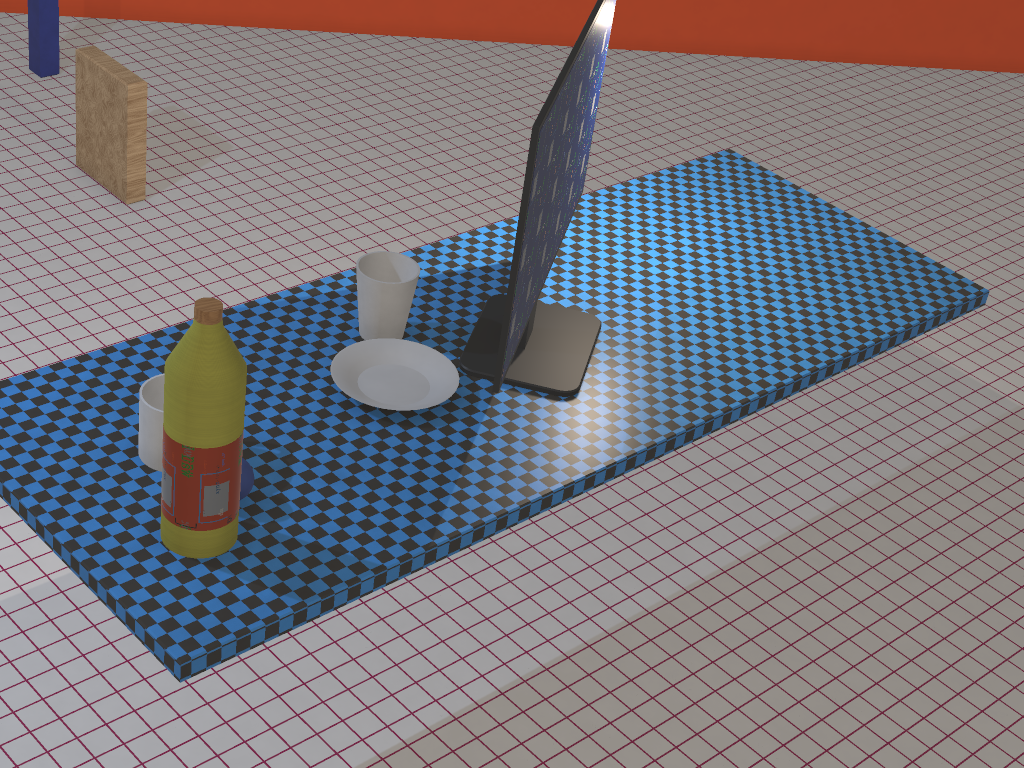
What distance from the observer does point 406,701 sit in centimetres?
266.6

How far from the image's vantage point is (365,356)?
2.331 m

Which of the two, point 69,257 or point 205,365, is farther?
point 69,257

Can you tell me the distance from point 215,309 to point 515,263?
0.384 m

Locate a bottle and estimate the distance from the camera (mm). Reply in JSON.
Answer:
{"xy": [203, 437], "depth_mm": 1867}

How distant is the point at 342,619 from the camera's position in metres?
2.802

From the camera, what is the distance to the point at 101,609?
2.747 meters

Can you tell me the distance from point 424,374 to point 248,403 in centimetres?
24.6

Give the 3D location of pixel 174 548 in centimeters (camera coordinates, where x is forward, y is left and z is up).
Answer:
(195.9, 38.3, -18.7)

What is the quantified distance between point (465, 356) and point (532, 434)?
0.180 meters

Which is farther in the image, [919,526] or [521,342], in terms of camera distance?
[919,526]

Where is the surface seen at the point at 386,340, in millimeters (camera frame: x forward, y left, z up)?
(2353, 171, 59)

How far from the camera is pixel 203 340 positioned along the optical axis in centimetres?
182.7

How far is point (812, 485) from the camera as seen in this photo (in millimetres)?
3290

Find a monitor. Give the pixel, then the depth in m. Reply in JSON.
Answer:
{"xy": [540, 235], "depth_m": 2.182}

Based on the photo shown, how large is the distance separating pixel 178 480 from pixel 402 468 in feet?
1.112

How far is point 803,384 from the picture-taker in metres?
2.472

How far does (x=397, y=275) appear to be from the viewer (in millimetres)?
2394

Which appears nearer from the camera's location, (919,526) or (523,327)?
(523,327)
